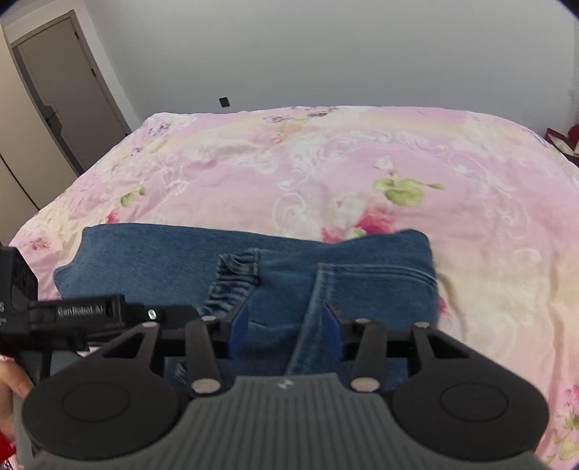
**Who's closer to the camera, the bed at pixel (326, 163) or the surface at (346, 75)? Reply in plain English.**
The nearer to the camera, of the bed at pixel (326, 163) and the surface at (346, 75), is the bed at pixel (326, 163).

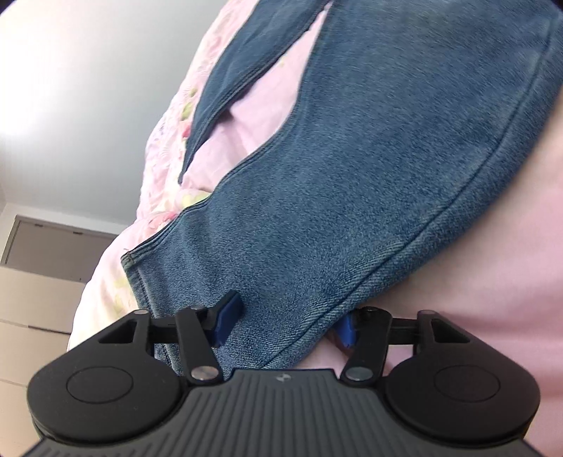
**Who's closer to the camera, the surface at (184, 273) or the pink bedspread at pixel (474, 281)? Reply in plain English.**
The nearer to the camera, of the surface at (184, 273) and the pink bedspread at pixel (474, 281), is the pink bedspread at pixel (474, 281).

